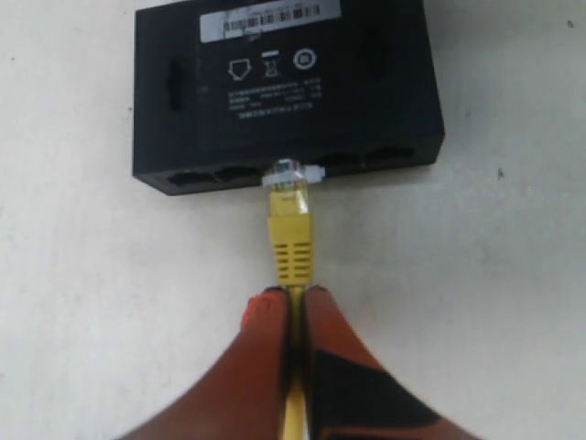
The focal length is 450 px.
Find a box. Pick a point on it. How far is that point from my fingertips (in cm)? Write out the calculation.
Where the fingertips would meet: pixel (297, 320), depth ≈ 12.0 cm
Box: pixel (283, 83), depth ≈ 11.8 cm
Forward = object depth - fingertip depth = 11.8 - 12.0 = -0.2 cm
Right of the fingertips ≈ -0.4 cm
Down from the fingertips ≈ -6.2 cm
Distance = sqrt(forward^2 + right^2 + down^2) = sqrt((-0.2)^2 + (-0.4)^2 + (-6.2)^2) = 6.2 cm
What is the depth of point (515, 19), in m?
0.136
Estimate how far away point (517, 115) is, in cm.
13.0
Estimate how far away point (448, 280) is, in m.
0.125
